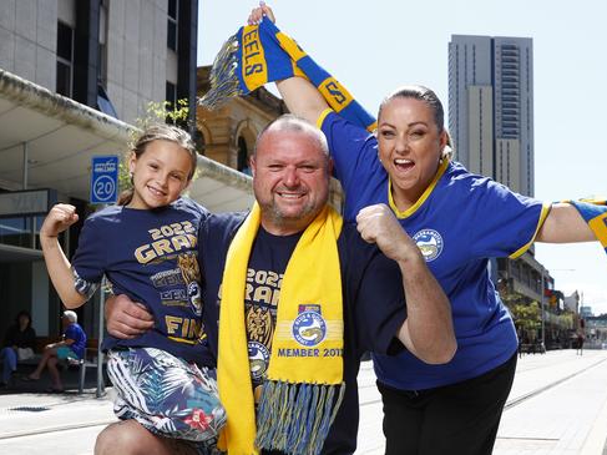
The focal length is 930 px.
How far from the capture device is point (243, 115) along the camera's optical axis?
37.3 m

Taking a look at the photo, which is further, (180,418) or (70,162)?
(70,162)

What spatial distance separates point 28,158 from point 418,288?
1842cm

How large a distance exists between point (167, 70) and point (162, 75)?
5.05ft

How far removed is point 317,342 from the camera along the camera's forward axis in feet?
8.00

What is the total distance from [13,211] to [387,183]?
13.2 meters

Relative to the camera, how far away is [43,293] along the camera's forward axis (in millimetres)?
24375

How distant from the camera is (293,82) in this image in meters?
3.95

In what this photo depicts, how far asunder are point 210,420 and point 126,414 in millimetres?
276

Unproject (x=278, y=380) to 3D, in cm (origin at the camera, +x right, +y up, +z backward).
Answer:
(-7, -40, -246)

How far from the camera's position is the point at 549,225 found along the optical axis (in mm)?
3107

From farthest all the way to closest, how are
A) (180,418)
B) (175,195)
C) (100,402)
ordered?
1. (100,402)
2. (175,195)
3. (180,418)

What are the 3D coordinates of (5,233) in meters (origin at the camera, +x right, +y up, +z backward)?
(-6.93, -0.15, -21.89)

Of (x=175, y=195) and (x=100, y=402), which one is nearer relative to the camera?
(x=175, y=195)

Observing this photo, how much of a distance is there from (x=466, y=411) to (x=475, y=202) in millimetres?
725

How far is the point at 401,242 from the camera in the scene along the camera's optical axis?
2296 mm

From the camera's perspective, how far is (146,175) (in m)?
2.88

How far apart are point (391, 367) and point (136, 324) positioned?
99 cm

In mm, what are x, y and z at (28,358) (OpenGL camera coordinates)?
(-4974, -2364, -16978)

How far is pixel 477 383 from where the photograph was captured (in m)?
3.22

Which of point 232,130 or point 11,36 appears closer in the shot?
point 11,36

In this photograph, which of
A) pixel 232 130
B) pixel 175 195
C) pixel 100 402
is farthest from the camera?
pixel 232 130

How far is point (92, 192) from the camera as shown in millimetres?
13462
